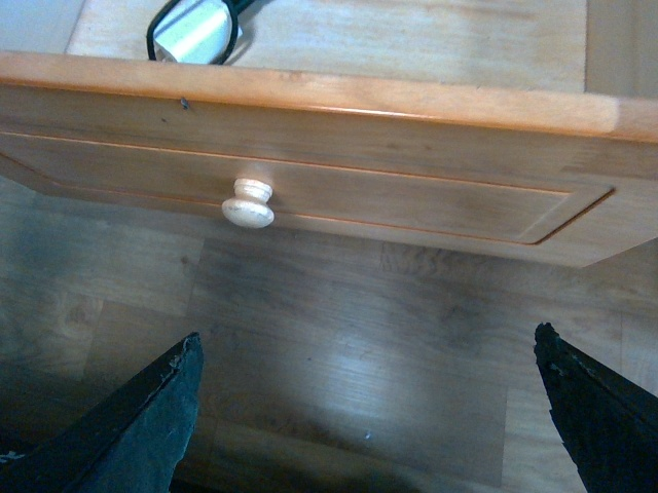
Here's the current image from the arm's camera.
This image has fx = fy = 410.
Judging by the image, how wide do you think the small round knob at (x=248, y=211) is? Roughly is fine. It measures about 2 cm.
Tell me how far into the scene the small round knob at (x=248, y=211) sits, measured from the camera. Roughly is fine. It's about 19 cm away.
